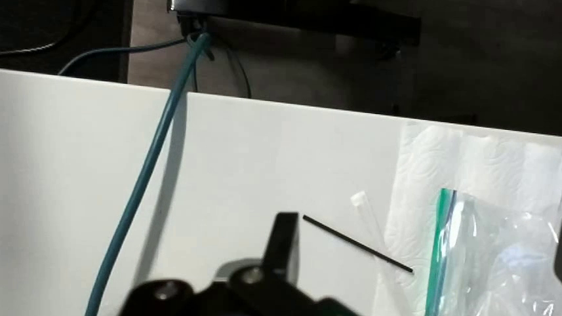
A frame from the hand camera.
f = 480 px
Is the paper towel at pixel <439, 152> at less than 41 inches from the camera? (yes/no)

yes

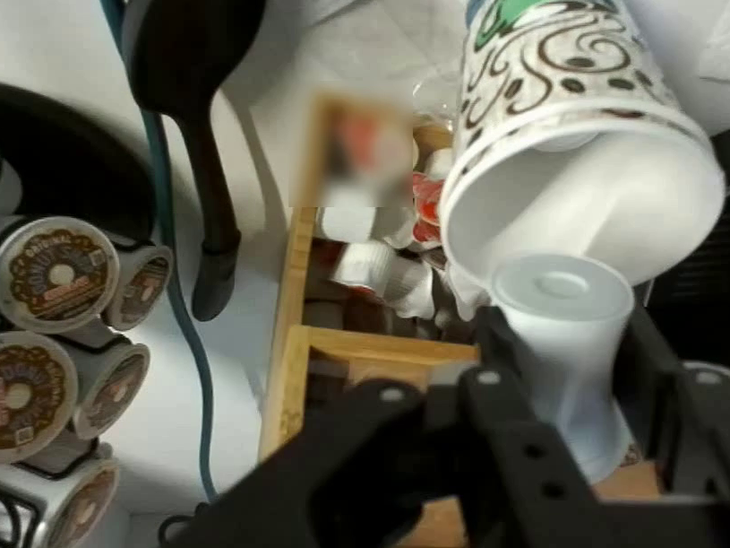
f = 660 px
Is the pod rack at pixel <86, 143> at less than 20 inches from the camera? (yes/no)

yes

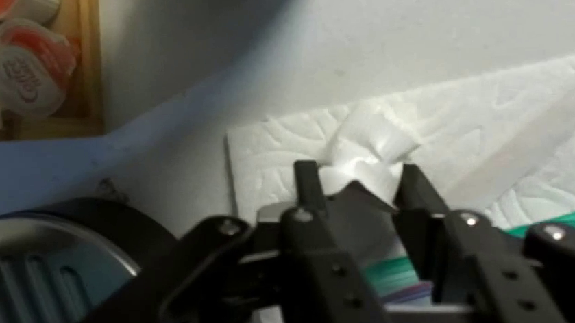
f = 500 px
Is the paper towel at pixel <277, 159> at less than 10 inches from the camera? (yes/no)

yes

